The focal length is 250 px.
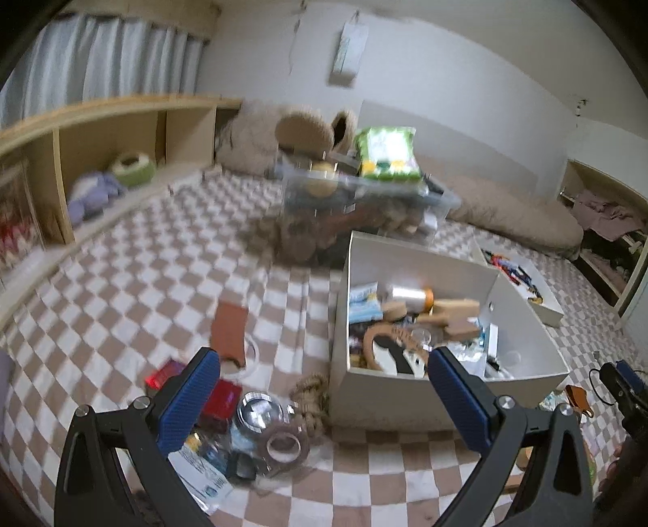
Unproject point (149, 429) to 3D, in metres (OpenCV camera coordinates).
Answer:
(-0.054, 0.047, 0.053)

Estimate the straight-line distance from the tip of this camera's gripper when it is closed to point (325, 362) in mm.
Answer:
206

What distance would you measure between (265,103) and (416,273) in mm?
1038

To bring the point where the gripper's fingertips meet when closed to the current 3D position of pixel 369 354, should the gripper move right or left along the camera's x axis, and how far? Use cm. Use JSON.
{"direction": "right", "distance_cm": 5.0}

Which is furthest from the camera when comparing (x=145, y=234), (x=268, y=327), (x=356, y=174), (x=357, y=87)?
(x=357, y=87)

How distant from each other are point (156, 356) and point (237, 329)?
4.63 inches

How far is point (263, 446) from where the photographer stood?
0.605ft

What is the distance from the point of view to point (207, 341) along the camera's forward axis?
11.66 inches

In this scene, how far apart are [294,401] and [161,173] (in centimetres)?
90.9

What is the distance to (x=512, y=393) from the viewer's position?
19.0 centimetres

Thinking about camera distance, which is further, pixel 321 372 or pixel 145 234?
pixel 145 234

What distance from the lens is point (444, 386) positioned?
0.09m

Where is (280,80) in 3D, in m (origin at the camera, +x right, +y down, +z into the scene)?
(-0.201, -0.971, 0.926)

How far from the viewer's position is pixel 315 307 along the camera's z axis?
16.06 inches

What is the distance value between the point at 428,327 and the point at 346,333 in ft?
0.57

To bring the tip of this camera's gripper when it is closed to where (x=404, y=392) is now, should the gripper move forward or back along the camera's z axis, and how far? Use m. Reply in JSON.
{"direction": "forward", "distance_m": 0.059}

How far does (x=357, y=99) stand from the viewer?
96.8 centimetres

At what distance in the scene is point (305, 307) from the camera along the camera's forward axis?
0.40m

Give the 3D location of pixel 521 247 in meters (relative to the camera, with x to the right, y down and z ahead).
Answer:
(0.929, -0.144, 0.880)

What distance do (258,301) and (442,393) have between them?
0.33 meters

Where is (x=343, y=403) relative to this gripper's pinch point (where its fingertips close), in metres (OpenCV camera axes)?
(0.021, 0.082, 0.079)

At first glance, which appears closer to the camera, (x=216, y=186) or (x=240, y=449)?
(x=240, y=449)

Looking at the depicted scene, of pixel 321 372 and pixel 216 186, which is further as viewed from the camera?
pixel 216 186

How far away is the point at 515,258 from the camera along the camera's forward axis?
694 mm

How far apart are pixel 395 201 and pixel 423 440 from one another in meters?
0.40

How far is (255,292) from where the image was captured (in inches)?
15.86

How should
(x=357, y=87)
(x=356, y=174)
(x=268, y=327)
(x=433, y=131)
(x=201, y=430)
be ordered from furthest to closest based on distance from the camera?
(x=433, y=131)
(x=357, y=87)
(x=356, y=174)
(x=268, y=327)
(x=201, y=430)
